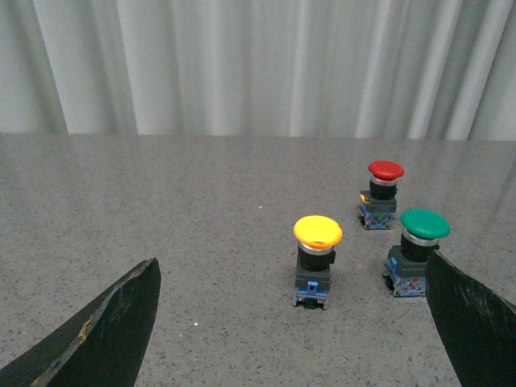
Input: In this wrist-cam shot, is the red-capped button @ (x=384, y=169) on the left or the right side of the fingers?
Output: Right
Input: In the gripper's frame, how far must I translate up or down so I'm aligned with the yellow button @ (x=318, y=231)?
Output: 3.3 inches down
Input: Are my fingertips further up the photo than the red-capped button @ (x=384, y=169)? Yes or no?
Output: No
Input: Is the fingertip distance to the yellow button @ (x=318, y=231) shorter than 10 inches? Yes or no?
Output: Yes
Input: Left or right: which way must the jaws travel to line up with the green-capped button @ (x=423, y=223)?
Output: Right
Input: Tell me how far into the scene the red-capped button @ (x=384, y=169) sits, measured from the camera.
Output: Approx. 14.0 inches
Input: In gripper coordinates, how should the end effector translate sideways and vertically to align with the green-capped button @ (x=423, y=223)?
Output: 5.2 inches to the right, then 3.3 inches down
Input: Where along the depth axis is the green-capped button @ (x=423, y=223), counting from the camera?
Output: Approx. 10.6 inches
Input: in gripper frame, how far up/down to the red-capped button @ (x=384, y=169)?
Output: 3.2 inches down
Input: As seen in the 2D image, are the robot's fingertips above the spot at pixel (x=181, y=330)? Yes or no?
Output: Yes
